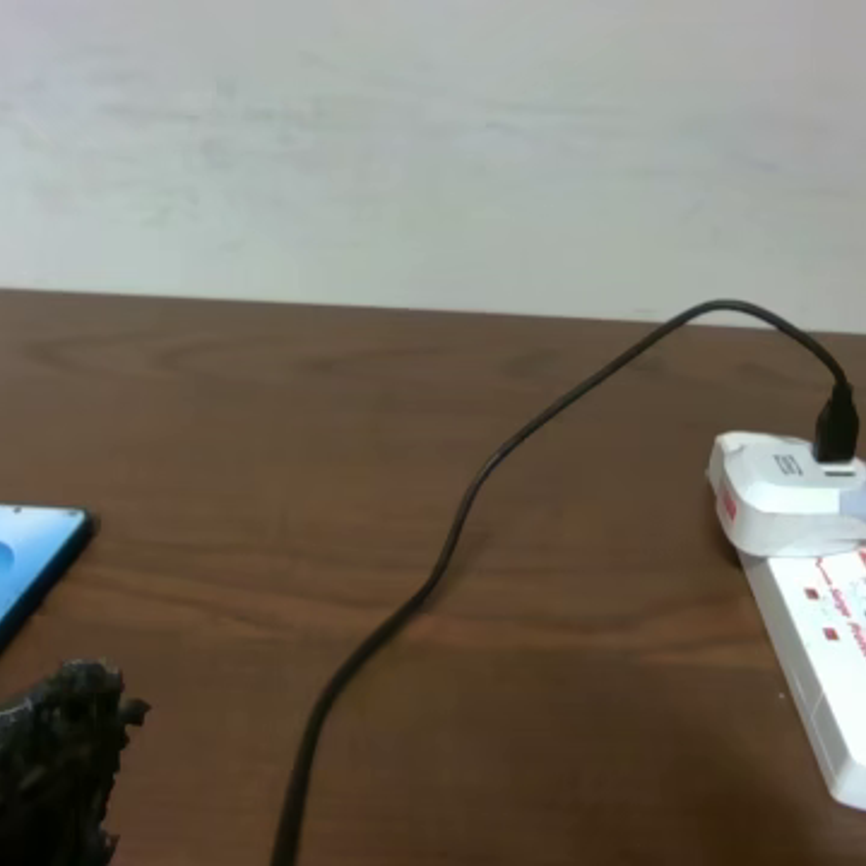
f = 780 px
(1) How far must the end effector move forward until its tips are level with the white adapter near (804, 513)? Reply in plain English.
Solution: 8.1 inches.
(2) hmm, the white adapter near (804, 513)... left of my hand or right? Reply in plain English.
Solution: Right.
